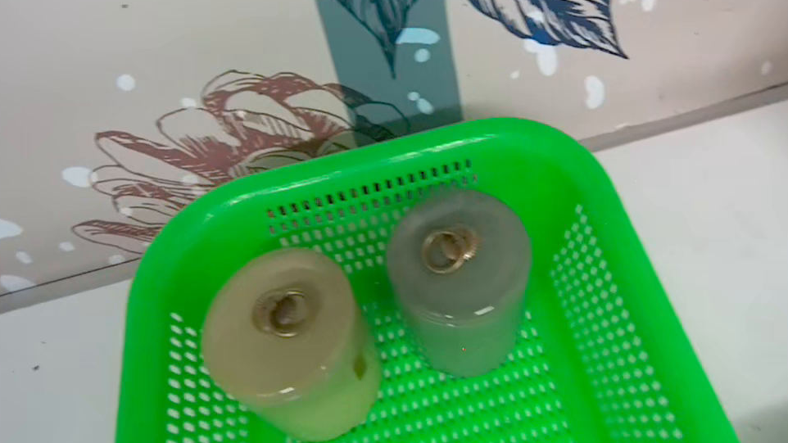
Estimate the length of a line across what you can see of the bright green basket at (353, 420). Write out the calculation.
Real size ≈ 27.3 cm
Edge pixels: (118, 422), (727, 419)
Apparent size = √((727 - 118)² + (422 - 419)²) = 609 px
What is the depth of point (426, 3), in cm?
37.1
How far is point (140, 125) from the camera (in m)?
0.375
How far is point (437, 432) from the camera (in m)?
0.335
